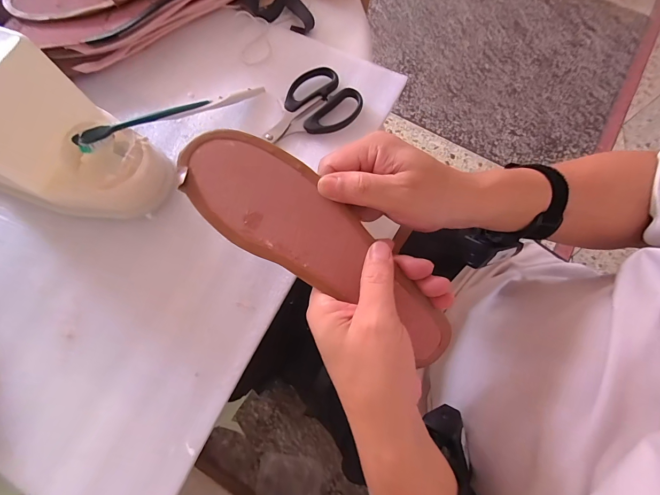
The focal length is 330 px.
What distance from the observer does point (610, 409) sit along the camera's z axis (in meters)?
0.238

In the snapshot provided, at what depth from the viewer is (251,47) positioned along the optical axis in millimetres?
389

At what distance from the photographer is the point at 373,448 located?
0.683 feet

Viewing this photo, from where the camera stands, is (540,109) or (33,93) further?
(540,109)

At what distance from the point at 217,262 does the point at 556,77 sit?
150.1cm

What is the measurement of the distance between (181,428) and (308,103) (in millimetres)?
328

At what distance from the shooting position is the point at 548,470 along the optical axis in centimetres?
24.0

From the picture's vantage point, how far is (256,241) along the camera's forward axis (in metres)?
0.237

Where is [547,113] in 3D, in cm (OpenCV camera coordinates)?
(79.4, -49.2, 120.1)

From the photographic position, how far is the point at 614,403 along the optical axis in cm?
23.9

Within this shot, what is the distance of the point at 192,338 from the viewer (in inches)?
11.07

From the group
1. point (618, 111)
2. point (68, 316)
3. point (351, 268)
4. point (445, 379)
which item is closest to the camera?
point (351, 268)

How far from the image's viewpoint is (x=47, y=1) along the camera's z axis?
350 millimetres

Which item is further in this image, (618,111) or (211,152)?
(618,111)

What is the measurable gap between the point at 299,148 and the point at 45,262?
10.34 inches

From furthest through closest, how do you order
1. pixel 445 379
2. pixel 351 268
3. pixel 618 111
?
1. pixel 618 111
2. pixel 445 379
3. pixel 351 268

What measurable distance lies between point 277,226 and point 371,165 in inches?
3.26

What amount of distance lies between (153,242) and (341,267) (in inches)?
7.29

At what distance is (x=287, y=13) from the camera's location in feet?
1.352

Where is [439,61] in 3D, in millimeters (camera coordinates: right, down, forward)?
(420, -719, 1270)

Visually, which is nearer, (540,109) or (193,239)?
(193,239)

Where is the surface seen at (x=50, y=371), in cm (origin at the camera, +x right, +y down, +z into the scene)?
(-23.6, 10.5, 27.5)

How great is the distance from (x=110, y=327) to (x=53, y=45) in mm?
300
